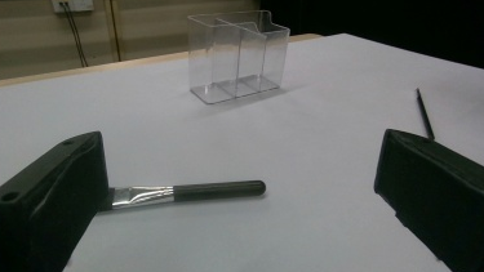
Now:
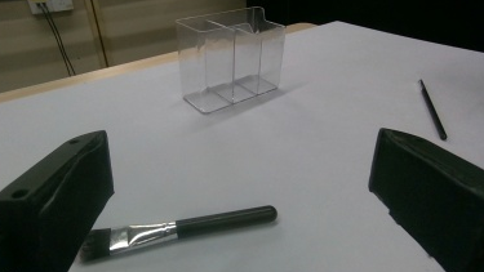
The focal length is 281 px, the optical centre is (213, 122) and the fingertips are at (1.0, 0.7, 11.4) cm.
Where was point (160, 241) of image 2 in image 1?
[158, 202]
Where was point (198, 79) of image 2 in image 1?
[204, 72]
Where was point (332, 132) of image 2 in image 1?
[327, 127]
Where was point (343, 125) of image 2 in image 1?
[339, 123]
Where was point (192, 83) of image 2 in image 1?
[199, 76]
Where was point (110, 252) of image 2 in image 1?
[113, 206]
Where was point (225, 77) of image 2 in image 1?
[230, 74]
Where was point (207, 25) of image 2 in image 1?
[217, 22]
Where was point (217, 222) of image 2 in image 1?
[210, 190]
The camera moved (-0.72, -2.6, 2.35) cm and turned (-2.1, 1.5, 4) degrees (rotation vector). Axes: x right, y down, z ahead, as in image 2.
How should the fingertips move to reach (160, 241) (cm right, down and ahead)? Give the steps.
Same point in image 1: (158, 202)
Lens distortion: small
Without the rotation = (158, 202) rotated by (2.1, -1.5, -4) degrees = (156, 195)
Parallax in y = 195 - 241 = -46 px
Pixels from centre = 195 - 122 = 73 px
Depth = (focal length * move down - pixels from centre * move ahead) / parallax = (281 * (-2.6) - 73 * 2.35) / (-46) = (-730.6 - 171.55) / (-46) = -902.15 / (-46) = 19.6 cm
Right of the camera = (x - centre x) * depth / focal length = (160 - 213) * 19.6 / 281 = -3.7 cm
Down from the camera = (y - centre y) * depth / focal length = (241 - 122) * 19.6 / 281 = 8.3 cm
Offset = (right, down, depth) - fingertips = (-3.7, 8.3, 19.6) - (1.0, 0.7, 11.4) = (-4.7, 7.6, 8.2) cm
If I closed now, would that point be between the fingertips? no
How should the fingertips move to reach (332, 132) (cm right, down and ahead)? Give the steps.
Same point in image 1: (327, 127)
Lens distortion: small
Without the rotation = (327, 127) rotated by (2.1, -1.5, -4) degrees = (318, 109)
Parallax in y = 109 - 132 = -23 px
Pixels from centre = 109 - 122 = -13 px
Depth = (focal length * move down - pixels from centre * move ahead) / parallax = (281 * (-2.6) - (-13) * 2.35) / (-23) = (-730.6 - (-30.55)) / (-23) = -700.05 / (-23) = 30.4 cm
Right of the camera = (x - centre x) * depth / focal length = (332 - 213) * 30.4 / 281 = 12.9 cm
Down from the camera = (y - centre y) * depth / focal length = (132 - 122) * 30.4 / 281 = 1.1 cm
Offset = (right, down, depth) - fingertips = (12.9, 1.1, 30.4) - (1.0, 0.7, 11.4) = (11.9, 0.4, 19.0) cm
If I closed now, would that point be between the fingertips? no
